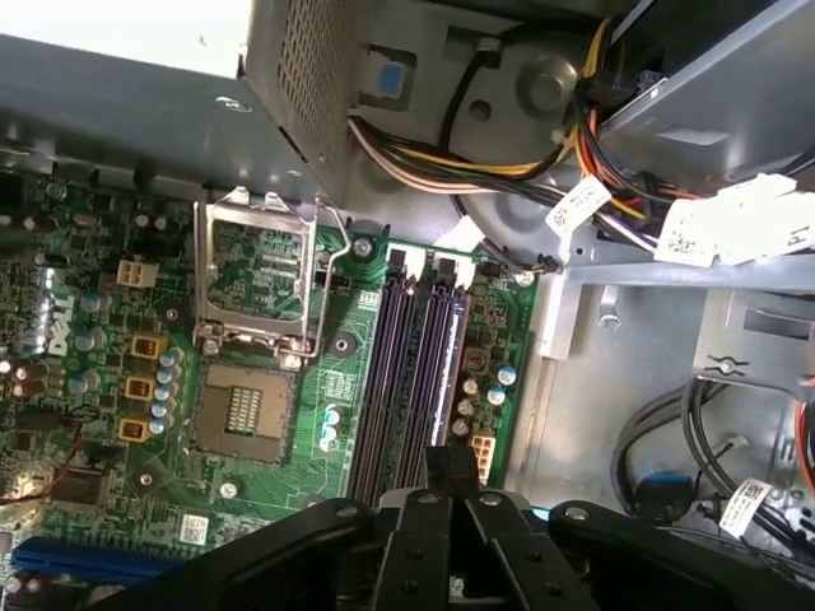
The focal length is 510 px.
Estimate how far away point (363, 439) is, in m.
0.219
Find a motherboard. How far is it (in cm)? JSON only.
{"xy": [166, 432], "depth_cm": 22.2}
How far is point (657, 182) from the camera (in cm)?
21.3
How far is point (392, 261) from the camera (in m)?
0.202
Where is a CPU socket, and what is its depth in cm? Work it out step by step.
Pixel: (245, 406)
Opposite edges: (198, 405), (291, 420)
Span in pixels = √((291 − 198)² + (420 − 405)²) = 94 px
True span ≈ 4.1 cm
Distance = focal length × true span / span in pixels = 510 × 4.1 / 94 = 22.2 cm
